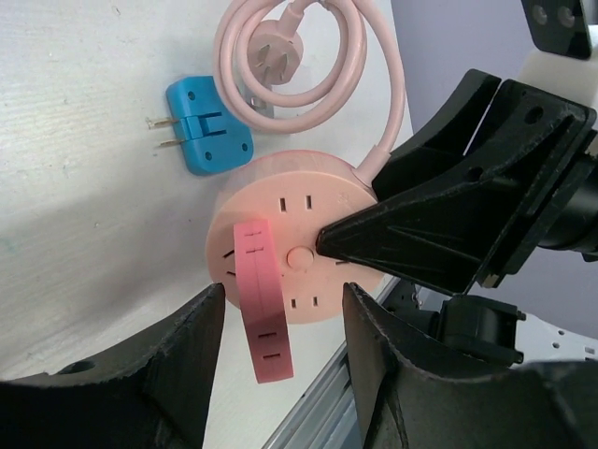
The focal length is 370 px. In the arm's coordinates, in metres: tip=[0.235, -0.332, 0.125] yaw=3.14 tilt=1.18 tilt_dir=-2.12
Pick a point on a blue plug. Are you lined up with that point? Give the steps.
Blue plug: at (217, 142)
Where the gripper would land if lowered straight down: (278, 287)
Offset right in the picture ≈ 0.045 m (measured parallel to the ground, though from here the point appears left of the landing spot)
Offset up in the picture ≈ 0.090 m
Picture right, in the arm's axes = (cos(yaw), sin(yaw)) = (cos(3.14), sin(3.14)) = (-1.000, 0.002)
Picture up, in the arm's axes = (-sin(yaw), cos(yaw)) = (-0.002, -1.000)
Move = offset right * picture right + offset up * picture up = 0.045 * (-1.000, 0.002) + 0.090 * (-0.002, -1.000) = (-0.045, -0.090) m
New position = tip + move = (0.235, -0.332) + (-0.045, -0.090) = (0.190, -0.422) m
Distance to move = sqrt((-0.045)^2 + (-0.090)^2) = 0.101 m
Lined up (within 0.02 m)? 0.101 >= 0.02, so no
